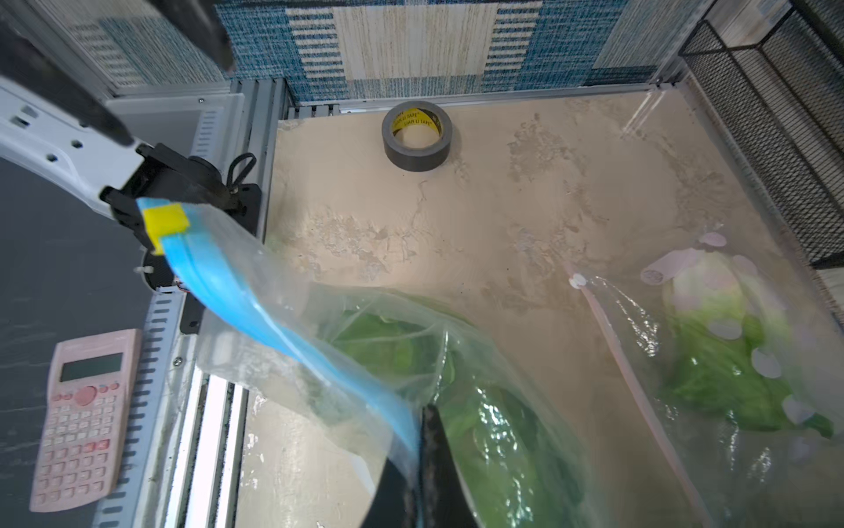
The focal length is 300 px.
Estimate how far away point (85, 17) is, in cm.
42.5
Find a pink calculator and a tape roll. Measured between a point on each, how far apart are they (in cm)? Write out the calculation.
Pink calculator: pixel (92, 367), depth ≈ 32.5 cm
Tape roll: pixel (414, 112), depth ≈ 47.1 cm
Offset in the image plane ≈ 48.3 cm
Depth offset = 47.1 − 32.5 = 14.6 cm
Straight-line distance = √(offset in the image plane² + depth offset²) = √(48.3² + 14.6²) = 50.5 cm
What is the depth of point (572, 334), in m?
0.364
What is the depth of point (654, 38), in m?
0.527
